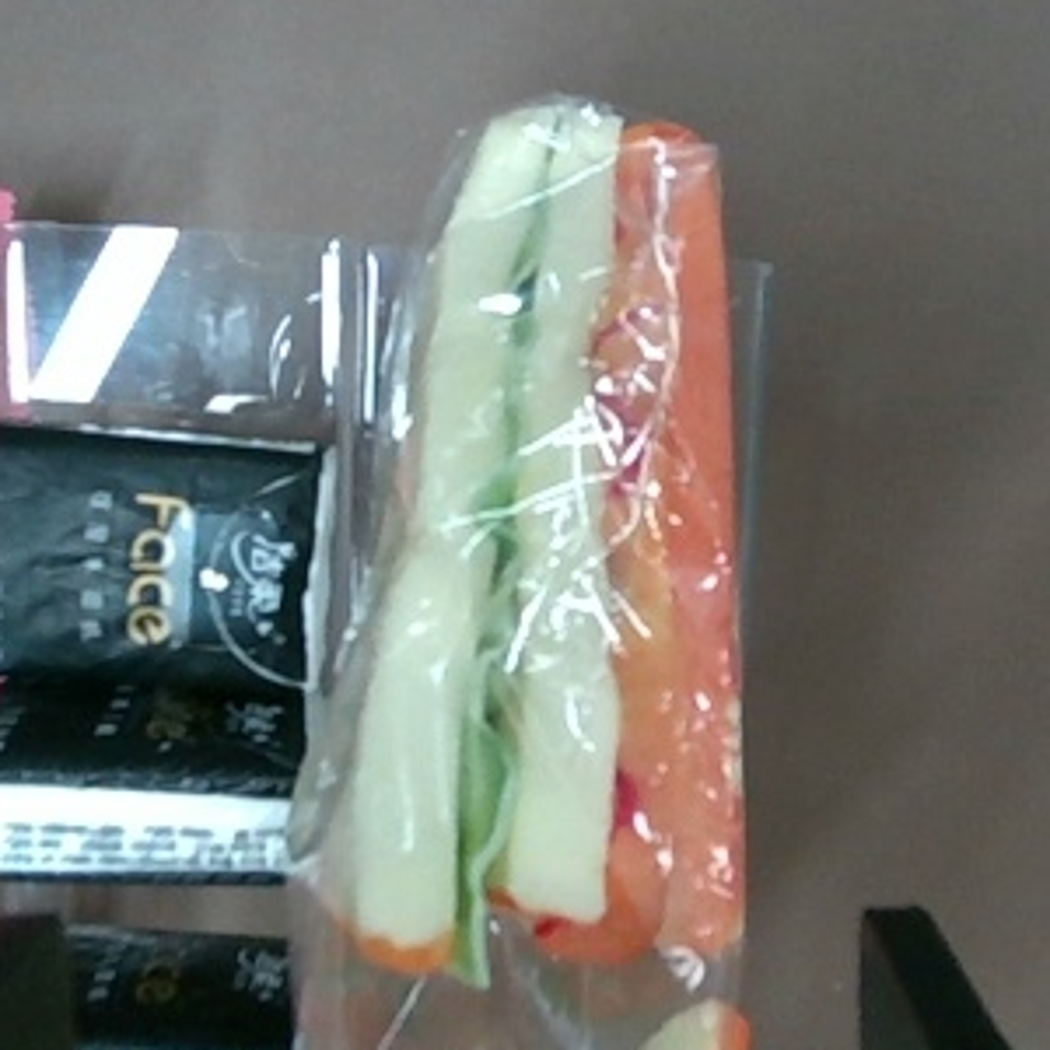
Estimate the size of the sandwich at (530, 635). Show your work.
Real size ≈ 13.5 cm
Opposite edges: (518, 110), (537, 940)
Size in the image = sqrt((537 - 518)^2 + (940 - 110)^2) = 830 px
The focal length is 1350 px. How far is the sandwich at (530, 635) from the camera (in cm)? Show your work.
Depth = focal length * real size / size in the image = 1350 * 13.5 / 830 = 22.0 cm
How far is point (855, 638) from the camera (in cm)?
42.5
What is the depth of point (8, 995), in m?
0.123
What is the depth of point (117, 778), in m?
0.262
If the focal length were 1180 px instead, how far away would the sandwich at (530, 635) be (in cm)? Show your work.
Depth = focal length * real size / size in the image = 1180 * 13.5 / 830 = 19.2 cm
